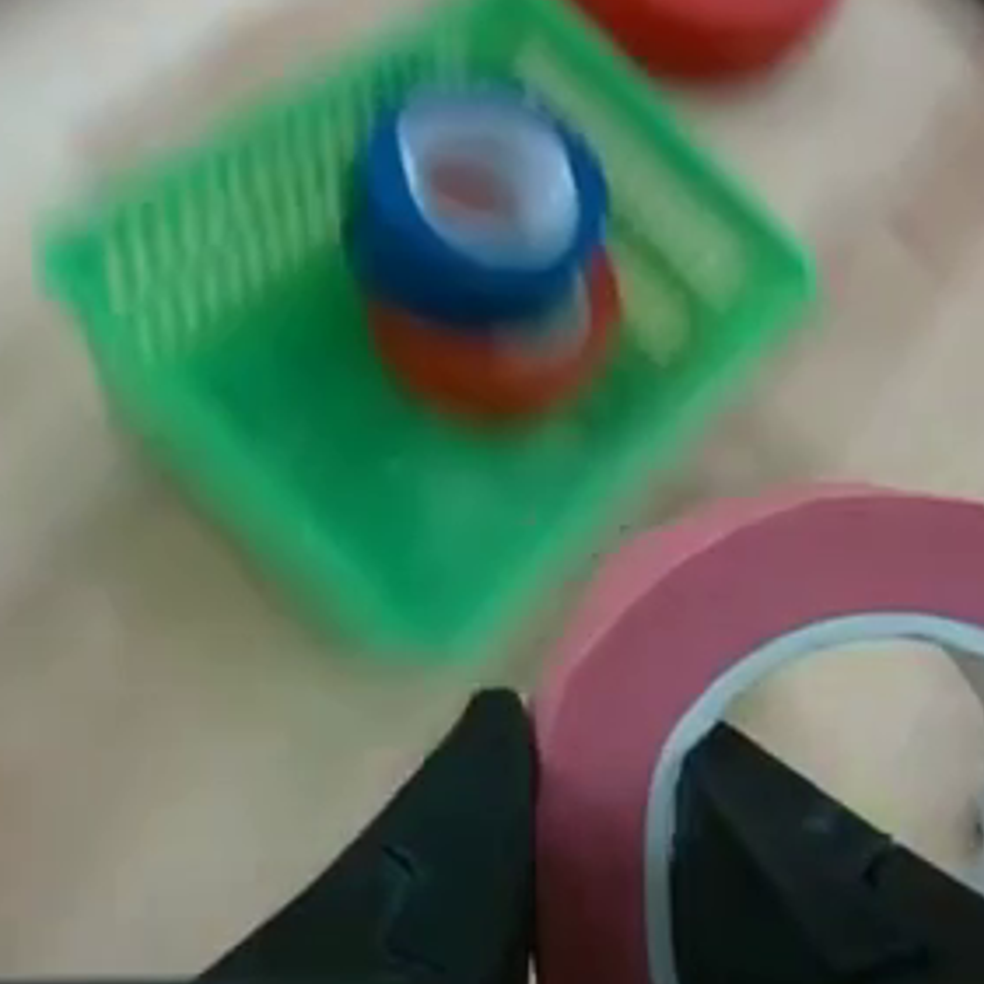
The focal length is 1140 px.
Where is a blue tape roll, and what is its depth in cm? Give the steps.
Position in the image: (474, 218)
Opposite edges: (353, 182), (600, 231)
Apparent size = sqrt((600 - 353)^2 + (231 - 182)^2) = 252 px
Physical size: about 6.4 cm
Distance = focal length * physical size / apparent size = 1140 * 6.4 / 252 = 29.0 cm
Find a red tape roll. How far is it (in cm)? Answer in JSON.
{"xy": [824, 569], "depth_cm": 9.7}
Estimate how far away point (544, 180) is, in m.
0.292
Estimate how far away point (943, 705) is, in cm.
35.9
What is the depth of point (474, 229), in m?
0.285
